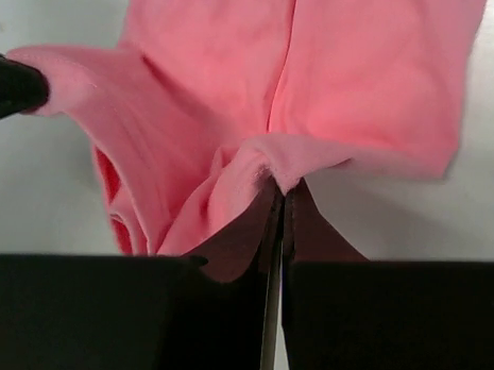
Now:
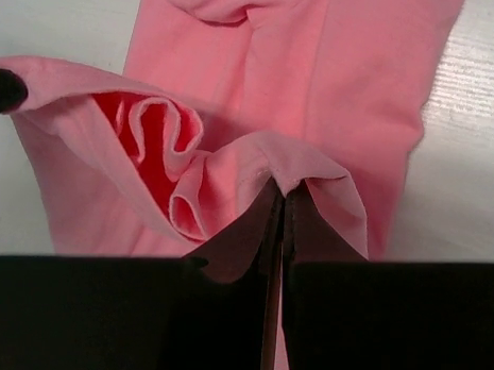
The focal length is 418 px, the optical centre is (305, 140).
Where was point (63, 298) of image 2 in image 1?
on the gripper
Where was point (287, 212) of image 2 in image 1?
on the gripper
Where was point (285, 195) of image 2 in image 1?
on the gripper
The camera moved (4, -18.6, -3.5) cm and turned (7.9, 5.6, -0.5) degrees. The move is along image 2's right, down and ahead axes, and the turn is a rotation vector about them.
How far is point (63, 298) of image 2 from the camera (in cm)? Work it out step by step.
Match in image 1: it moves with the camera, so can't triangulate
Estimated depth ≈ 3.2 cm
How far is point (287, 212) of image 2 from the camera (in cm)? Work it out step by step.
Match in image 1: it moves with the camera, so can't triangulate
Estimated depth ≈ 10.9 cm
